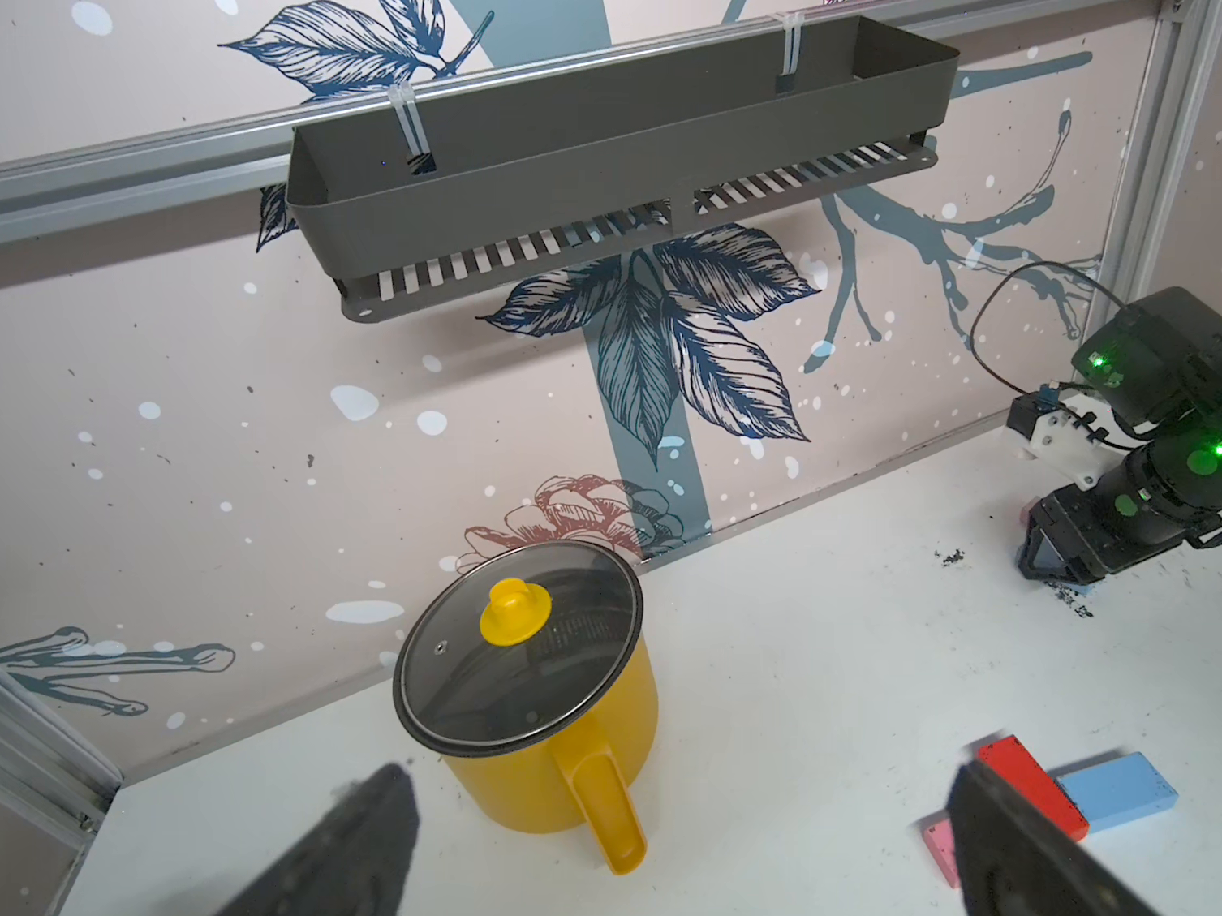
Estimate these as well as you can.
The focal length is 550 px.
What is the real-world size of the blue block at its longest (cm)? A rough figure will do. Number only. 6
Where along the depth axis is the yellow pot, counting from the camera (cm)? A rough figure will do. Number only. 33
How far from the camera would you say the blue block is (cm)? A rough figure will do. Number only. 34
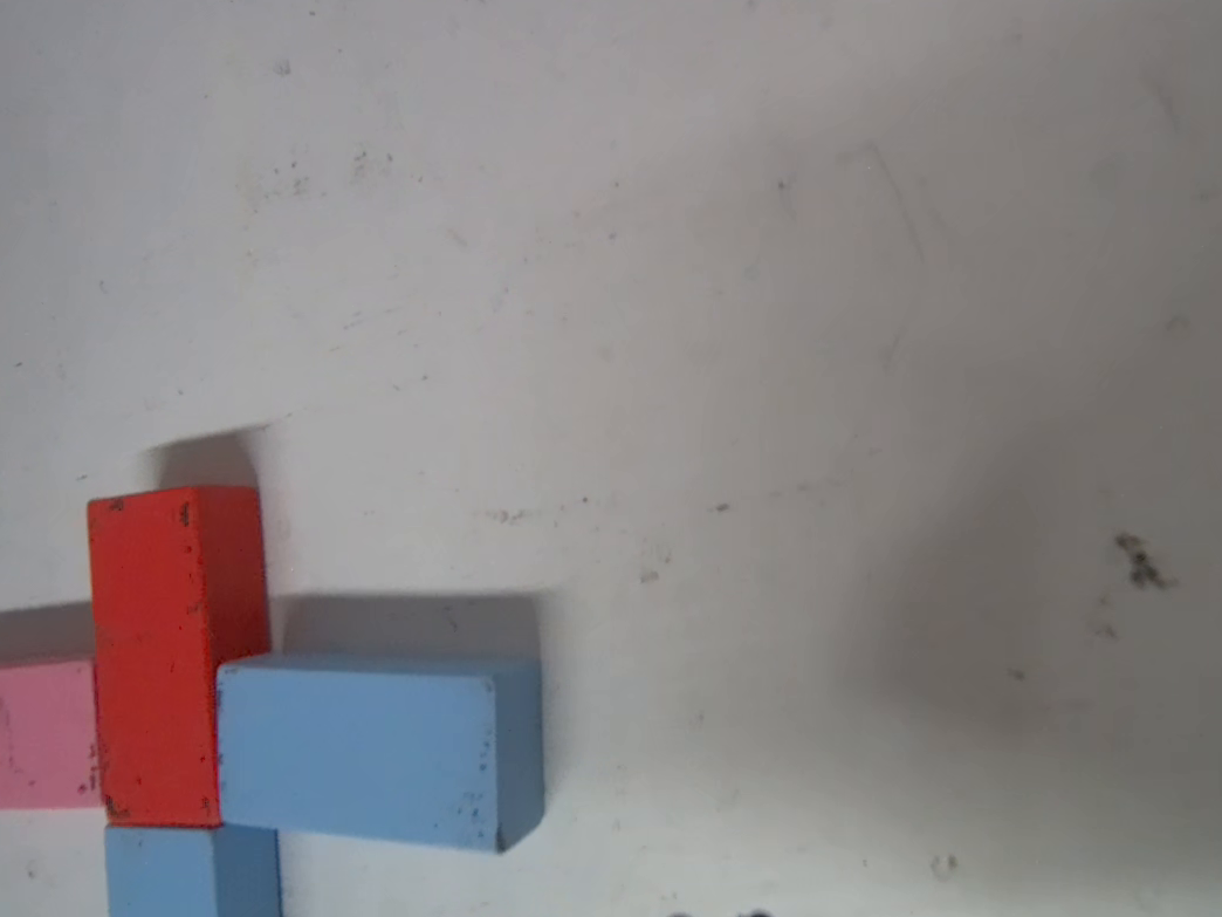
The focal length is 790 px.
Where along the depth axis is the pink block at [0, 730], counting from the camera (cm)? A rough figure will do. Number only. 17
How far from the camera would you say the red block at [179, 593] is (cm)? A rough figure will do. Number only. 15
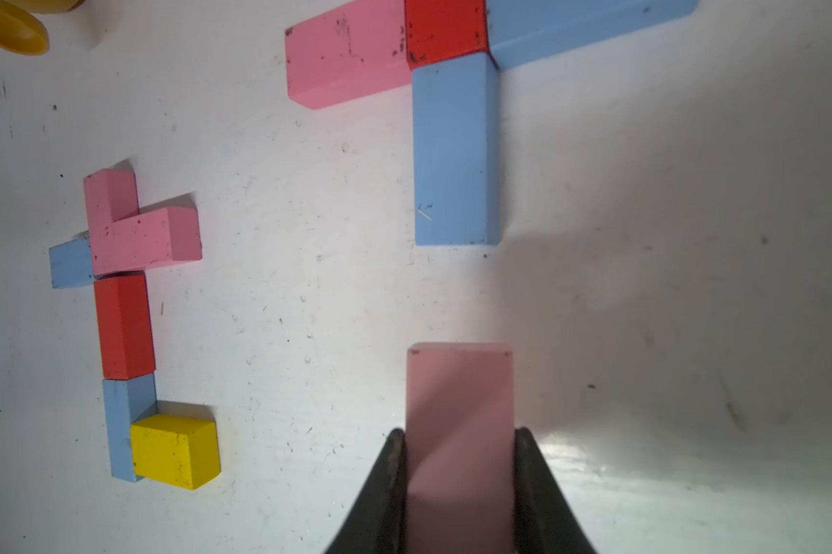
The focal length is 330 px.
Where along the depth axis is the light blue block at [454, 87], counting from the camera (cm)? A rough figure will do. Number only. 11
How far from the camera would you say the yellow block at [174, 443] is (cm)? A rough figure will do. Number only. 18
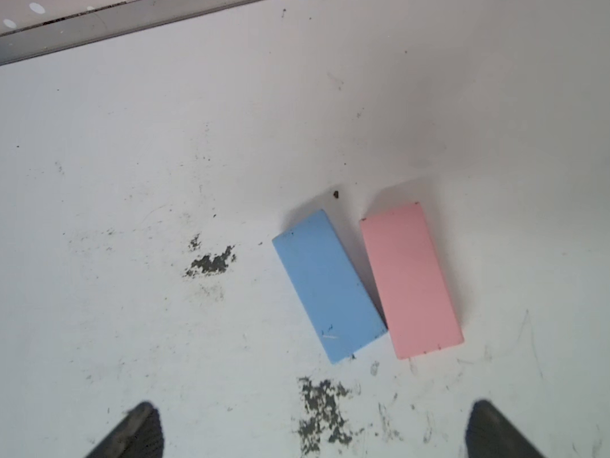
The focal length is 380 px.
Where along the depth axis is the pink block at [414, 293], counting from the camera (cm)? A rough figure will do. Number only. 17
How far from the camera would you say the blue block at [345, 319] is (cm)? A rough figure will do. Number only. 17
